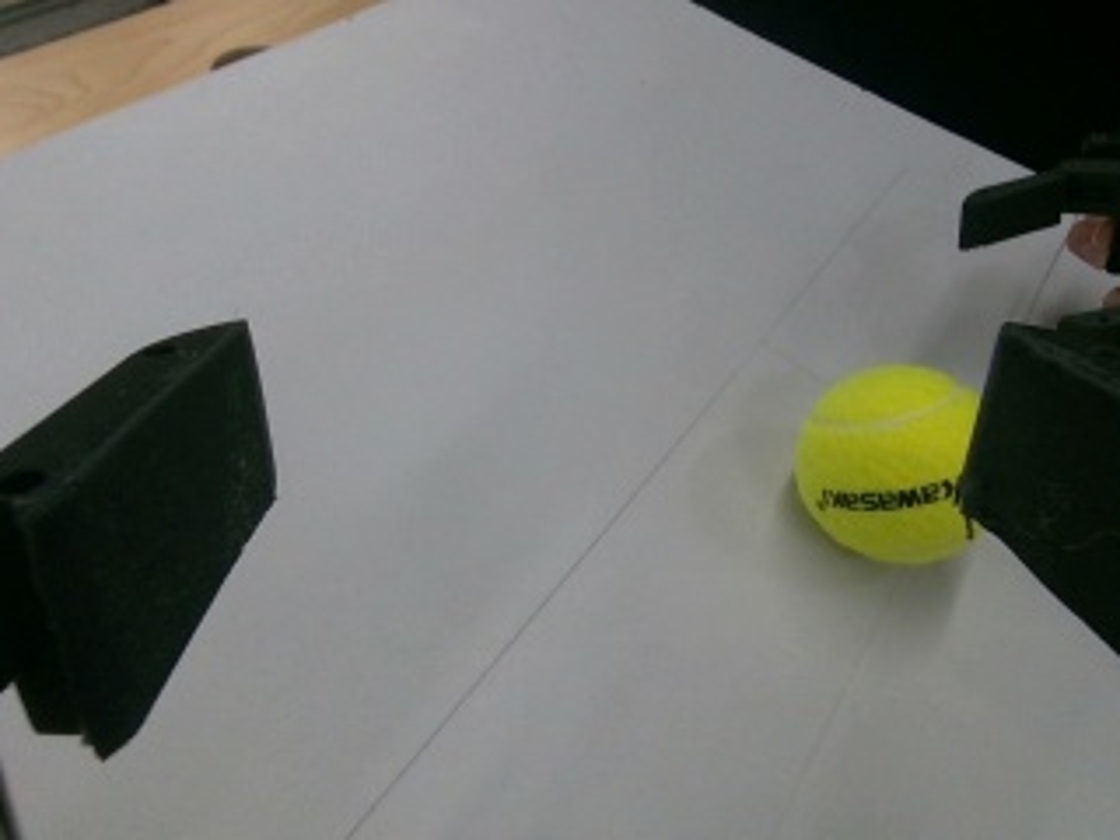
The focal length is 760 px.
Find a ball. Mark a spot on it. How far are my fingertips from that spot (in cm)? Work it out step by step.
Where the fingertips would meet: pixel (603, 387), depth ~ 10.8 cm
Ball: pixel (887, 467), depth ~ 23.1 cm
Forward = object depth - fingertip depth = 23.1 - 10.8 = 12.3 cm
Right of the fingertips ~ 9.2 cm
Down from the fingertips ~ 1.9 cm
Straight-line distance = sqrt(forward**2 + right**2 + down**2) = sqrt(12.3**2 + 9.2**2 + 1.9**2) = 15.5 cm
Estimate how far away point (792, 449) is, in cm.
29.8
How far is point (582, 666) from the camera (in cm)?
23.2
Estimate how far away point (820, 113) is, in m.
0.46
